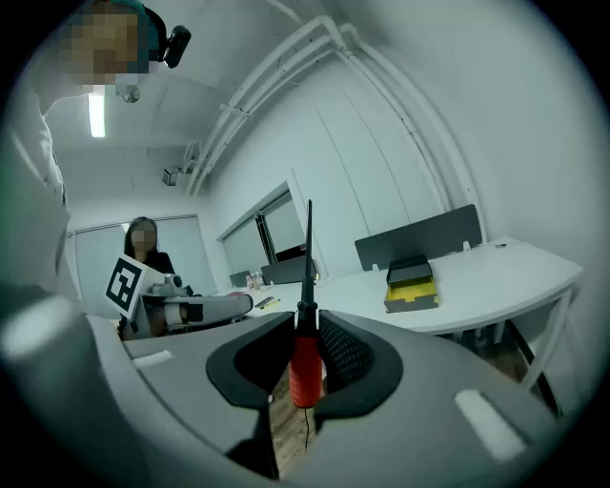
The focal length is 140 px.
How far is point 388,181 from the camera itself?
906 millimetres

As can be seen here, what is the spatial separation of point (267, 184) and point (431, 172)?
5.108 ft

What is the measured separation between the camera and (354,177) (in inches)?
41.10

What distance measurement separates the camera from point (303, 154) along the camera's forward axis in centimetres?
126.1

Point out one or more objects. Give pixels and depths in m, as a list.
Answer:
- screwdriver (305,357): 0.099 m

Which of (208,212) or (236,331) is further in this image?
(208,212)

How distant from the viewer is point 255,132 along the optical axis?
1.60 meters

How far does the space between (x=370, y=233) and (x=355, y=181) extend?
1.372ft

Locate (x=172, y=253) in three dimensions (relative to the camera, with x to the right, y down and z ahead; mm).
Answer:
(-2397, 215, 2023)

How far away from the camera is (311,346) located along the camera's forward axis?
0.333 ft

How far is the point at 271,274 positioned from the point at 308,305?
1641 mm

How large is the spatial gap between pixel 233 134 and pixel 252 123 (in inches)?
12.62

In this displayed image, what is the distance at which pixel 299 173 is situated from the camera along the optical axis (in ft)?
4.33

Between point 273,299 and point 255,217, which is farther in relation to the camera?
point 255,217

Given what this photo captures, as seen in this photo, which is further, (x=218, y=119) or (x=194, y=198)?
(x=194, y=198)

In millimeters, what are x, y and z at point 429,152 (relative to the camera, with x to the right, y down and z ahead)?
(803, -584, 677)

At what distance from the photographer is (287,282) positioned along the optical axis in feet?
4.95

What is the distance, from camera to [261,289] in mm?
1492
